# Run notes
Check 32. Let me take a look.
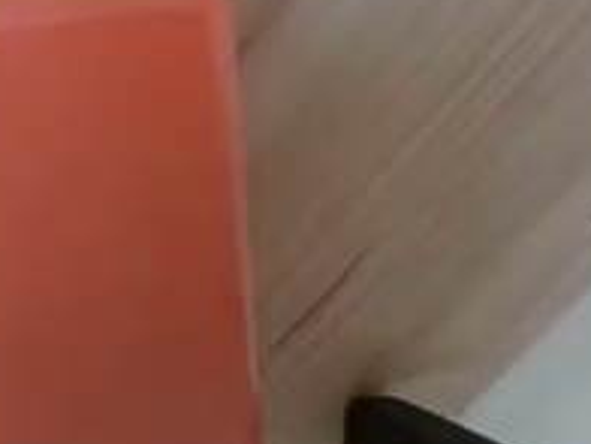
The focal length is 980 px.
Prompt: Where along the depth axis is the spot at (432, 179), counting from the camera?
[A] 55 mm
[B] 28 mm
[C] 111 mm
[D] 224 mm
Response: [C]

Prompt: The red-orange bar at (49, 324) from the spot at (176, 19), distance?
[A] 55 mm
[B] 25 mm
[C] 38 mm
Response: [B]

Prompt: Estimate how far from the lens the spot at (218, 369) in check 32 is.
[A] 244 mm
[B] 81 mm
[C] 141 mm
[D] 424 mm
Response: [B]

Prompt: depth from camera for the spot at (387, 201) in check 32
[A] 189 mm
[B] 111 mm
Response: [B]

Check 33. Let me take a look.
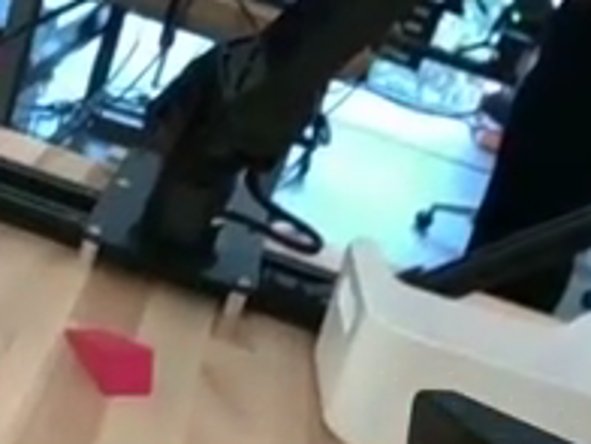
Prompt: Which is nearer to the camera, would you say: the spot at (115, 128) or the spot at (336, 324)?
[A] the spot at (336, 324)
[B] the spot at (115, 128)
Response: [A]

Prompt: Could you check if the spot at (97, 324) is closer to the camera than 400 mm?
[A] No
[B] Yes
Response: [A]

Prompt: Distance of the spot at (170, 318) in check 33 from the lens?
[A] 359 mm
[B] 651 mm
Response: [B]

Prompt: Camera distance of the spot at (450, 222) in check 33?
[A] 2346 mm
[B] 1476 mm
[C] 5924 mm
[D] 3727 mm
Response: [D]

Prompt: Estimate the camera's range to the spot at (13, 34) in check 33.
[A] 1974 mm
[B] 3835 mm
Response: [A]

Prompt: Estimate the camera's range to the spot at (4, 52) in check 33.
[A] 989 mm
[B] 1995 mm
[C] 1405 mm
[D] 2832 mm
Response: [B]

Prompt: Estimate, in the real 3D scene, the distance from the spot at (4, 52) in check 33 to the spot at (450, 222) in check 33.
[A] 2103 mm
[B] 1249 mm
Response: [A]

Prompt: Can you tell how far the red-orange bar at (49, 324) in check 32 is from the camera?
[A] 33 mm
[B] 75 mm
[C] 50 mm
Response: [B]

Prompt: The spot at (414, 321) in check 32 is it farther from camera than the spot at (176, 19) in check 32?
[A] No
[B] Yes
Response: [B]

